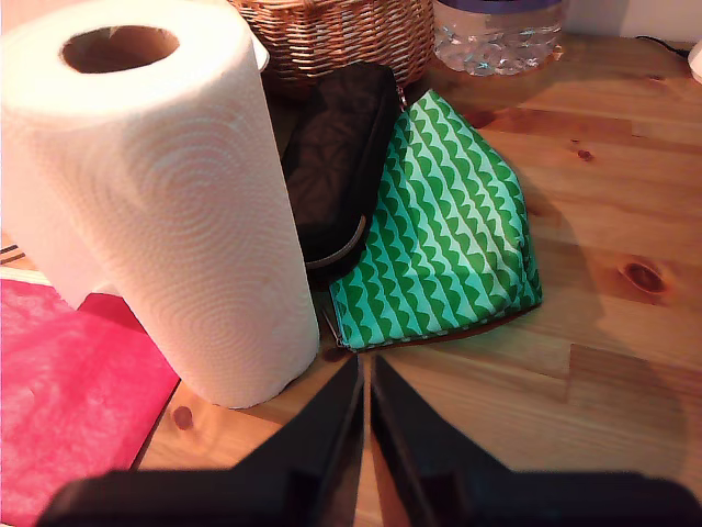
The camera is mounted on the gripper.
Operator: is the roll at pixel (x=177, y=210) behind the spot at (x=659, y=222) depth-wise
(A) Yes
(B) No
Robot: (B) No
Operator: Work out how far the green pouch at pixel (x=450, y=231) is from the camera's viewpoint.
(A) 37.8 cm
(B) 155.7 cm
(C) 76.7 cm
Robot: (A) 37.8 cm
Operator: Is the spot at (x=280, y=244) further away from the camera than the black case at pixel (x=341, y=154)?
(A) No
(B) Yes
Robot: (A) No
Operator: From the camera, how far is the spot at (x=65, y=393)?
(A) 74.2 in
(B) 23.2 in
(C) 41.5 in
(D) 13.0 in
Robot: (D) 13.0 in
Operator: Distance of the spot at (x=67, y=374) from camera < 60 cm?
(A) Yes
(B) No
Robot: (A) Yes
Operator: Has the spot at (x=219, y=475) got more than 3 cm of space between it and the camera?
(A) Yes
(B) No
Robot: (A) Yes
